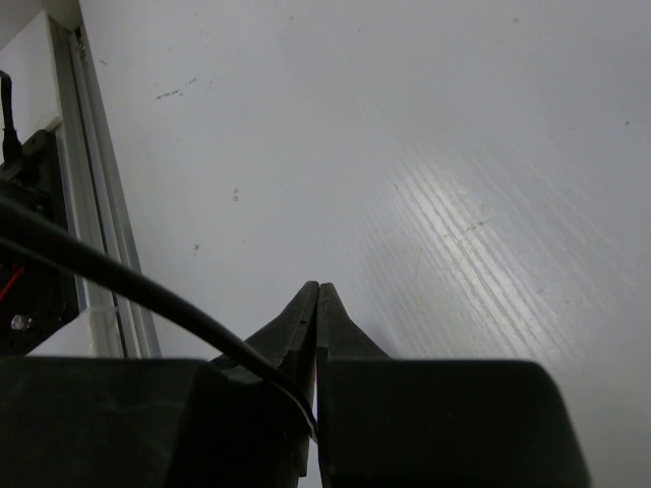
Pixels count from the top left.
Of the point at (48, 23) and the point at (242, 95), the one farther from the camera is the point at (48, 23).
The point at (169, 235) appears at a camera distance of 258 millimeters.
The distance between the lens and the point at (25, 200) is 297 millimeters.
Between the point at (430, 188) and the point at (592, 172), the nearer to the camera turns out to be the point at (592, 172).
Relative to the camera, the point at (348, 226) sits at a depth of 204 millimeters.
The distance from the point at (592, 172) to the point at (430, 188) is 67 millimeters.
